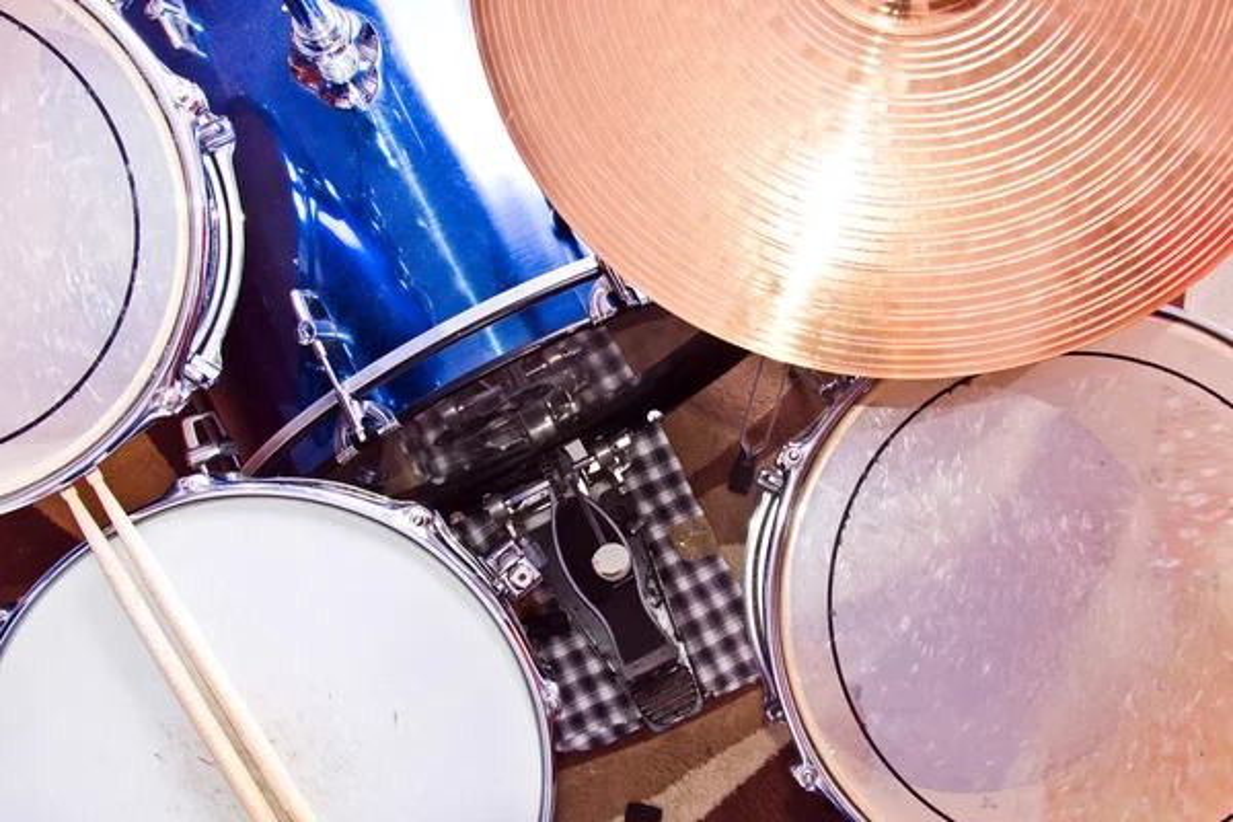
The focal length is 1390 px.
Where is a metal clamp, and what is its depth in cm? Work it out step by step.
Location: (348, 403)
Edges: (299, 288), (366, 440)
Span in pixels = sqrt((366 - 299)**2 + (440 - 288)**2) = 166 px
Real span ~ 13.7 cm
Depth = focal length * real span / span in pixels = 1390 * 13.7 / 166 = 114.7 cm
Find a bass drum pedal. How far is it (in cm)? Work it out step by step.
Location: (605, 572)
Edges: (547, 459), (677, 722)
Span in pixels = sqrt((677 - 547)**2 + (722 - 459)**2) = 293 px
Real span ~ 28.3 cm
Depth = focal length * real span / span in pixels = 1390 * 28.3 / 293 = 134.3 cm
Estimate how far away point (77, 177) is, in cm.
109.5
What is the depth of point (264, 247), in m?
1.186
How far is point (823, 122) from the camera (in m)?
0.907
